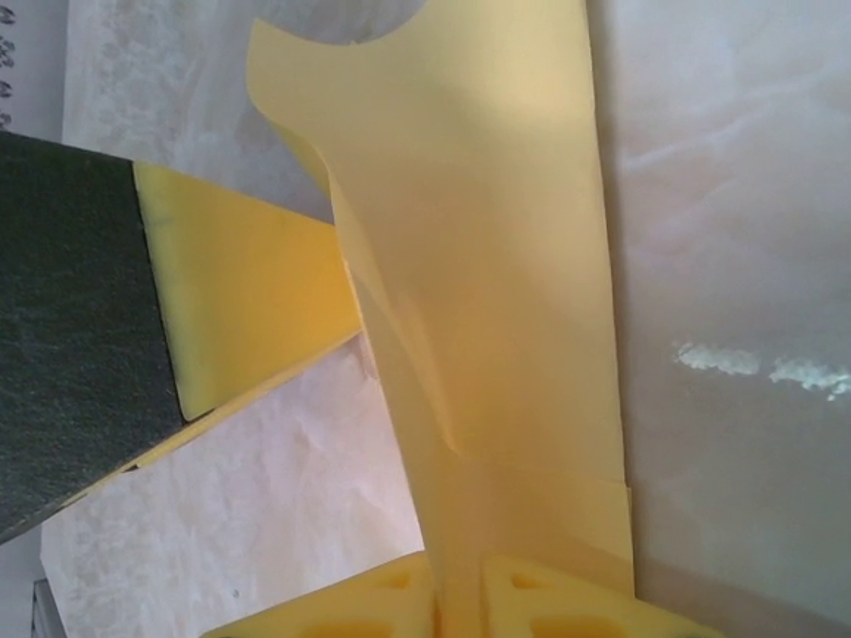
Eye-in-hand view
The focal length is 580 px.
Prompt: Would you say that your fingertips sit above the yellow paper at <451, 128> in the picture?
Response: no

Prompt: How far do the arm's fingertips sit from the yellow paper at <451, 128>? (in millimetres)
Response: approx. 78mm

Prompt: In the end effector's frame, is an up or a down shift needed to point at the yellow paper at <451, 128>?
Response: up

